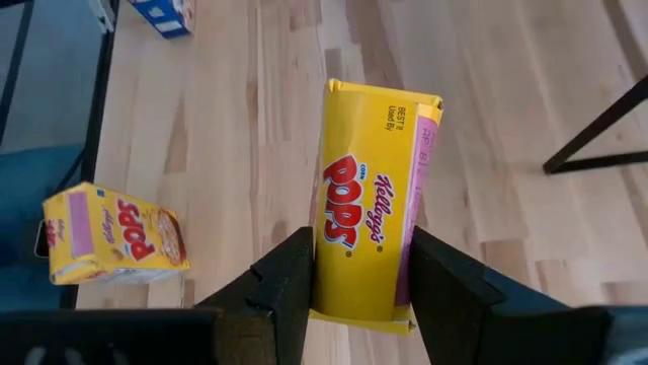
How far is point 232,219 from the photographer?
0.370 m

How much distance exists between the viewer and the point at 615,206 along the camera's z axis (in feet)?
0.975

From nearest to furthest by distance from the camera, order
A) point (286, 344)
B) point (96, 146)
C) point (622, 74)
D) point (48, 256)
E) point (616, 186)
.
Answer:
point (286, 344), point (616, 186), point (622, 74), point (48, 256), point (96, 146)

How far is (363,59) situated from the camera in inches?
15.50

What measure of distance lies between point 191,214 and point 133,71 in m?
0.244

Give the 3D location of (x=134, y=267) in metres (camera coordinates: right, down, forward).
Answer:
(-0.172, 0.074, 0.285)

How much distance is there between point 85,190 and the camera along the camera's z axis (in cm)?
27.1

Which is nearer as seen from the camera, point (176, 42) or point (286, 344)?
point (286, 344)

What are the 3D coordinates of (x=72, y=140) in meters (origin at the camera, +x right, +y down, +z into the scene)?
(-0.369, -0.061, 0.464)

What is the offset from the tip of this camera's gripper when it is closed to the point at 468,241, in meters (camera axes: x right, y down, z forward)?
(0.121, 0.038, 0.205)

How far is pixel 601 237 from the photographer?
0.959 feet

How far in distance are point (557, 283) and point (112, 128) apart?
54.7 cm

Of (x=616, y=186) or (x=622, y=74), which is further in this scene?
(x=622, y=74)

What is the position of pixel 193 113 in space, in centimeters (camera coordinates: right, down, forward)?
(-17.7, -9.0, 42.3)

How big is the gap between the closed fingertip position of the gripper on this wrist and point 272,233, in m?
0.260

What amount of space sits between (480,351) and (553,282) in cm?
29.4

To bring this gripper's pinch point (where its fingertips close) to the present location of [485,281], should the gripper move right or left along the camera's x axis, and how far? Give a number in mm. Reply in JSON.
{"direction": "right", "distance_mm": 21}

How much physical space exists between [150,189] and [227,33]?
23.1 cm

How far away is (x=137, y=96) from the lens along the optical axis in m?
0.450

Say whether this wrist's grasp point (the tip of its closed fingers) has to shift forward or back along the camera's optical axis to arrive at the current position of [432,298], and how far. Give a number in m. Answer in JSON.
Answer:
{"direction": "back", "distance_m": 0.029}

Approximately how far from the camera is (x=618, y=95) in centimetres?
32.3

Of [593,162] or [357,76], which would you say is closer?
[593,162]

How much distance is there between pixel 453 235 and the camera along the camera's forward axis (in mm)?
319

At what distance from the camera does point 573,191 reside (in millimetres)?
308

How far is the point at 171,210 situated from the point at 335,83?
0.343 meters

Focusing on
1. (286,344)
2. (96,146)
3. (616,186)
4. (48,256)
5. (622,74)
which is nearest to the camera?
(286,344)

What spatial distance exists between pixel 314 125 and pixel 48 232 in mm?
263
